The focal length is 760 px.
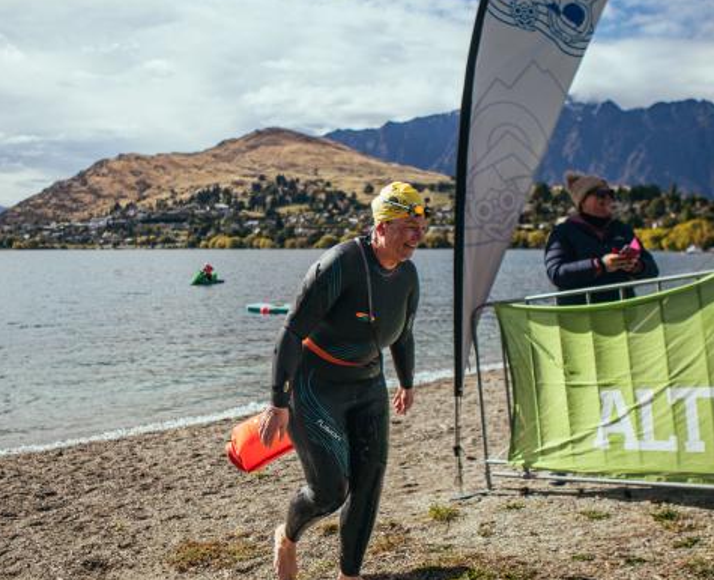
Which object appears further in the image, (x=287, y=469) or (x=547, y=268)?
(x=287, y=469)

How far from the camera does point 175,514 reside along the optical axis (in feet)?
25.5

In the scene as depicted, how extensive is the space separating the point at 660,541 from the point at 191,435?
9007 mm

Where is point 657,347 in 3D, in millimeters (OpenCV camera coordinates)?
(2351, 452, 5922)

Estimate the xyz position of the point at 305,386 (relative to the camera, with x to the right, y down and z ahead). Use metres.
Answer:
(-0.30, 0.57, 4.51)

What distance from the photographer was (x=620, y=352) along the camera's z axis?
6.13m

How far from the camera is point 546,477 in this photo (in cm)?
656

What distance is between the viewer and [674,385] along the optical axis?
584cm

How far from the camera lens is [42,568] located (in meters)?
6.42

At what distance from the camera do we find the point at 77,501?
876 cm

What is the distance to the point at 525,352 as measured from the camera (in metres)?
6.73

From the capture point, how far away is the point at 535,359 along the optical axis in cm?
665

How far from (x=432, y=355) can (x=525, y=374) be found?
17886 mm

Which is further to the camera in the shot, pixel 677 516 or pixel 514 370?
pixel 514 370

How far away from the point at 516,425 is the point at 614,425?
37.6 inches

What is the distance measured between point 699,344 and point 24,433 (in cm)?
1339

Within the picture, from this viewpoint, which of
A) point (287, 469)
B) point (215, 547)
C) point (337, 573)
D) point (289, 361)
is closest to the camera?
point (289, 361)

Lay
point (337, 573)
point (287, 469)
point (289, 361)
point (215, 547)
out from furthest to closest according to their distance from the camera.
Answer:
point (287, 469) → point (215, 547) → point (337, 573) → point (289, 361)

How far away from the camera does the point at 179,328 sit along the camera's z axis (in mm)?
36834

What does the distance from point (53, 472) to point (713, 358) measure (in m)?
8.56

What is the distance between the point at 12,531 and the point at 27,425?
8.95 m

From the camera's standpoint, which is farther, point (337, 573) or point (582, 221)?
point (582, 221)

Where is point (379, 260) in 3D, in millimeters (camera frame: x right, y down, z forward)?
(135, -174, 4519)
